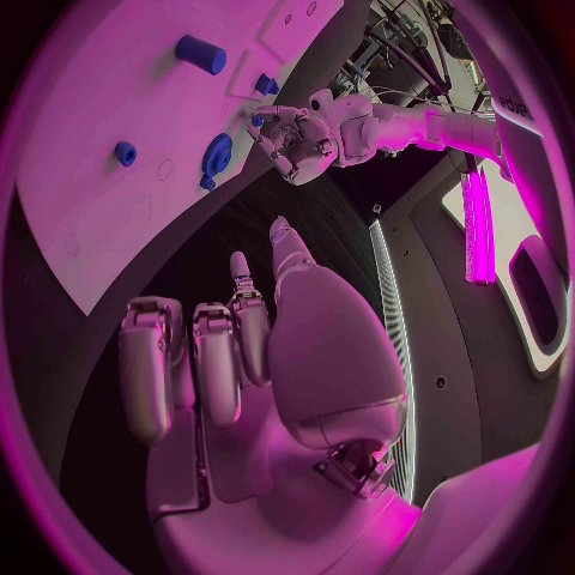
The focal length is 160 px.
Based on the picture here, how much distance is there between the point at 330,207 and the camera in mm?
1654

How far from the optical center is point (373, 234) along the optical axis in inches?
103.97

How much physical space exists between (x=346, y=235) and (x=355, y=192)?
43.55 inches

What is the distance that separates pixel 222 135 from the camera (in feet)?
0.638

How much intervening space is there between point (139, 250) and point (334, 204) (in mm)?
1977

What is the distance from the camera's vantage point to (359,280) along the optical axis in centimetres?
164.3

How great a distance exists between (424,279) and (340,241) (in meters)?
1.359

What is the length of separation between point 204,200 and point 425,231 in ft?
9.364

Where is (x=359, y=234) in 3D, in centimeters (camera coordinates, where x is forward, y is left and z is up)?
(217.4, -113.0, 62.0)

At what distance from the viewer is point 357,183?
2.279 meters

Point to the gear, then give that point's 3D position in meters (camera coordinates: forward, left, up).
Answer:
[216,159], at (0.210, 0.104, 0.158)

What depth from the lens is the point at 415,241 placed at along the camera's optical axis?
1.960 meters

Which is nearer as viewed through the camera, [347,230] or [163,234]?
[163,234]

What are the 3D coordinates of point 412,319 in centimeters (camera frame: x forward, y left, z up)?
(168.4, -167.6, -33.5)

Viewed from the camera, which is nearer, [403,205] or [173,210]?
[173,210]

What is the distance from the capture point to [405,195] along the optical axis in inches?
90.95

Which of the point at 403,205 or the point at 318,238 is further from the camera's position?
the point at 403,205

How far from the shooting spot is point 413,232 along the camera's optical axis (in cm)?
200.6
